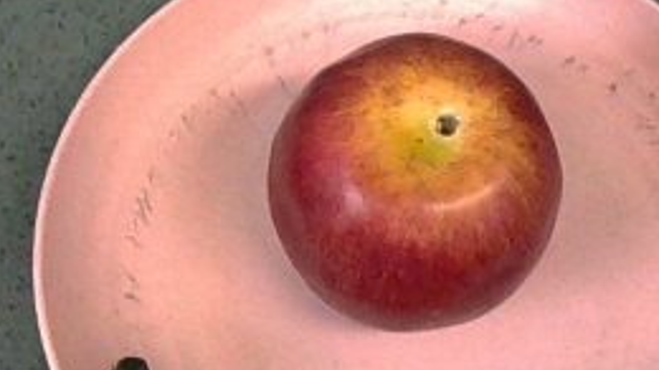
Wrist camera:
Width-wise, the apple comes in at 7.5 centimeters.
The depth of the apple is 24.3 centimeters.
